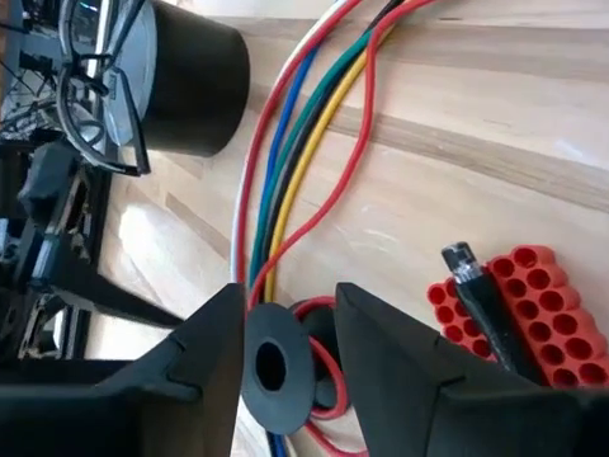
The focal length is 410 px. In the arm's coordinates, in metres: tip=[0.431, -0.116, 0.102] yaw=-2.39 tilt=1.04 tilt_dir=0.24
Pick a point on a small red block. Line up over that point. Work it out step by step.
Small red block: at (523, 316)
Going straight down, the gripper lands at: (456, 284)
Error right in the picture ≈ 0.017 m
Error up in the picture ≈ -0.011 m
Picture right, in the arm's axes = (cos(yaw), sin(yaw)) = (cos(-2.39), sin(-2.39)) = (-0.731, -0.683)
Picture up, in the arm's axes = (-sin(yaw), cos(yaw)) = (0.683, -0.731)
Move = error right × picture right + error up × picture up = 0.017 × (-0.731, -0.683) + (-0.011) × (0.683, -0.731) = (-0.020, -0.004) m
Target = tip + move = (0.431, -0.116) + (-0.020, -0.004) = (0.411, -0.120) m
Distance to move = √((-0.020)² + (-0.004)²) = 0.02040 m
Already lined up (within 0.02 m)? 0.02040 ≥ 0.02, so no
